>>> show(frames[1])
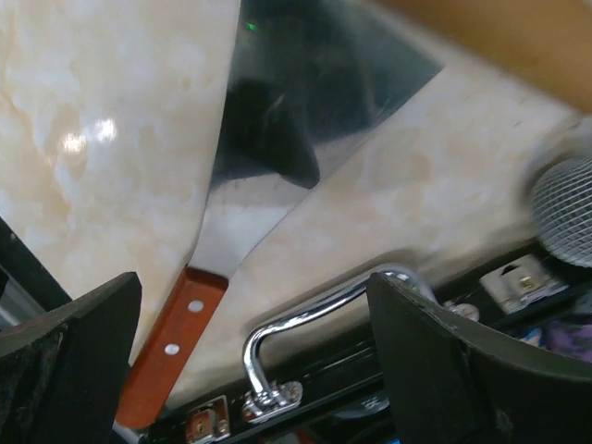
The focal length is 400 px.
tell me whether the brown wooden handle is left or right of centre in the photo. left
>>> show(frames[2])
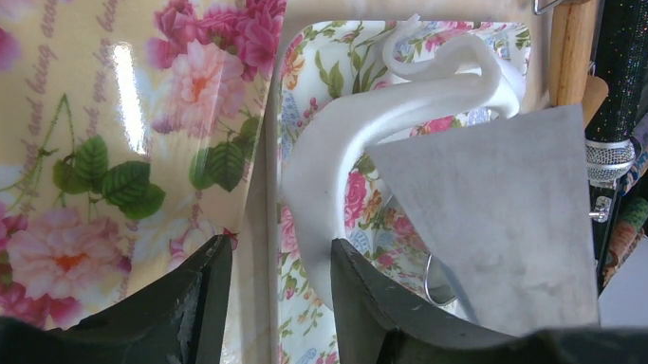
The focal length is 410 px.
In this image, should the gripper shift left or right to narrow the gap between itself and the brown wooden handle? right
